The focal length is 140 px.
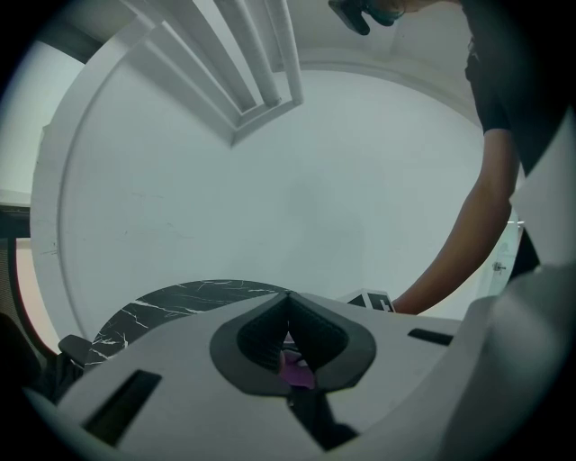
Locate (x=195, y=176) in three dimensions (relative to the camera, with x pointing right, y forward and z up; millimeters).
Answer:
(-550, 697, 319)

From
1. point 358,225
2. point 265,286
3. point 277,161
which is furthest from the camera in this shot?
point 277,161

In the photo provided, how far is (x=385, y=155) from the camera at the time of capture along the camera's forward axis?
68.3 cm

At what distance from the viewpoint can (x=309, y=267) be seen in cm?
80.8

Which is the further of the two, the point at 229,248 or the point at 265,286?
the point at 229,248

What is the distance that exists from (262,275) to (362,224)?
0.70m

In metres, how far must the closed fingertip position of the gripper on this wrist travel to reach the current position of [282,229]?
0.73

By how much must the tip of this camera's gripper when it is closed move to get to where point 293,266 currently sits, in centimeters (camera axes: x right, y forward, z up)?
(3.3, 71.7, -17.9)

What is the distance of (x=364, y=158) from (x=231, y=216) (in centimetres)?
95.2

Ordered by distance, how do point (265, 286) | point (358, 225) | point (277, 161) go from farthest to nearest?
point (277, 161), point (358, 225), point (265, 286)

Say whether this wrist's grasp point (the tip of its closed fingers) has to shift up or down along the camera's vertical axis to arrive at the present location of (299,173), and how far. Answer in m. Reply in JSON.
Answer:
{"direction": "up", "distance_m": 0.401}

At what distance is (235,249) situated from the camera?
909 millimetres

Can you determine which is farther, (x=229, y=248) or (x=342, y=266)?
(x=229, y=248)

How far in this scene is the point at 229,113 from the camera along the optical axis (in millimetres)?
779

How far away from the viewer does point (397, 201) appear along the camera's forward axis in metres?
0.68

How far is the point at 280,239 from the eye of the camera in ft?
2.77

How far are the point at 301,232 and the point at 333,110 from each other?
89.1cm

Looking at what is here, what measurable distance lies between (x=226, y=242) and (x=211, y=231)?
0.449ft

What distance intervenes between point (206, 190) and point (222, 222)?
0.837 ft

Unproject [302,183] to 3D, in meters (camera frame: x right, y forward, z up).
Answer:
(0.096, 0.807, 0.282)

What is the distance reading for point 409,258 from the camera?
67.0 centimetres

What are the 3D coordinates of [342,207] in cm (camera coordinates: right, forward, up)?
(32.5, 76.0, 12.6)

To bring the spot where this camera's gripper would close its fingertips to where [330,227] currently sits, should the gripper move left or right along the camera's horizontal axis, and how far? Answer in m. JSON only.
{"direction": "right", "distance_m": 0.248}

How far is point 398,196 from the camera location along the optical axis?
679mm

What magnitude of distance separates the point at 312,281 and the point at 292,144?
0.90 meters

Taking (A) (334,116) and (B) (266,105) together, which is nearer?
(A) (334,116)

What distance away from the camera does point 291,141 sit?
2.677 ft
